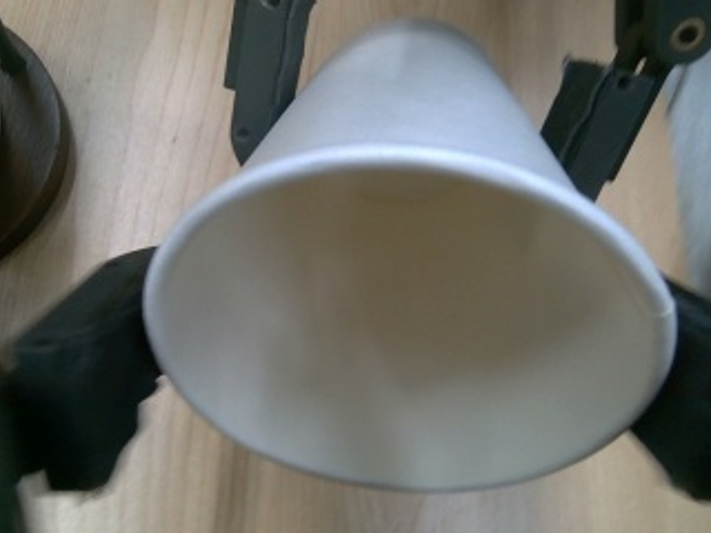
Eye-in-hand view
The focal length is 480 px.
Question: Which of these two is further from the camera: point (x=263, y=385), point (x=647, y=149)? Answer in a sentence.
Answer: Comparing point (x=647, y=149) and point (x=263, y=385), the more distant object is point (x=647, y=149).

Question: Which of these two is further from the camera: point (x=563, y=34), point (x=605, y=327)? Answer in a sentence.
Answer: Comparing point (x=605, y=327) and point (x=563, y=34), the more distant object is point (x=563, y=34).

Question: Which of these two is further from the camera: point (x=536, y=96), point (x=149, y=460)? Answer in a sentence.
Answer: Comparing point (x=149, y=460) and point (x=536, y=96), the more distant object is point (x=536, y=96).

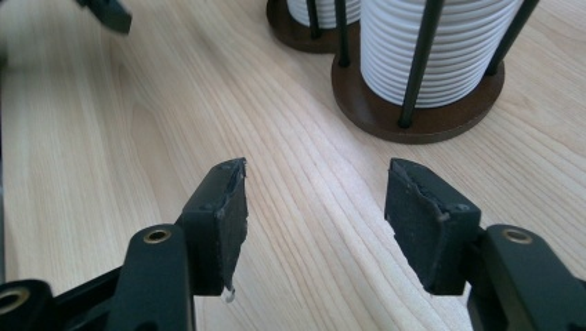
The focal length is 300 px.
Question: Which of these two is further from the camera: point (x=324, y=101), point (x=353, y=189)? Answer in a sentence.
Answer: Comparing point (x=353, y=189) and point (x=324, y=101), the more distant object is point (x=324, y=101).

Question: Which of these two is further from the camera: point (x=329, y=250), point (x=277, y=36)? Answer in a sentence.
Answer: Comparing point (x=277, y=36) and point (x=329, y=250), the more distant object is point (x=277, y=36).

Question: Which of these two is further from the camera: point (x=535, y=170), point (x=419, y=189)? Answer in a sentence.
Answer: Comparing point (x=419, y=189) and point (x=535, y=170), the more distant object is point (x=535, y=170).

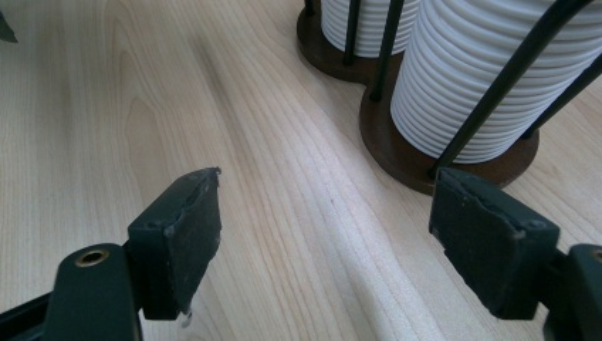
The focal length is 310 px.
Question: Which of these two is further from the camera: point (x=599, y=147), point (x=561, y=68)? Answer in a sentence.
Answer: Comparing point (x=561, y=68) and point (x=599, y=147), the more distant object is point (x=599, y=147).

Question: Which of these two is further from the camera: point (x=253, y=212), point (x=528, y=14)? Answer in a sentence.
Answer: Comparing point (x=528, y=14) and point (x=253, y=212), the more distant object is point (x=253, y=212).

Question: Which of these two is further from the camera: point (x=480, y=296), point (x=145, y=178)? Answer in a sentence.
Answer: Comparing point (x=145, y=178) and point (x=480, y=296), the more distant object is point (x=145, y=178).

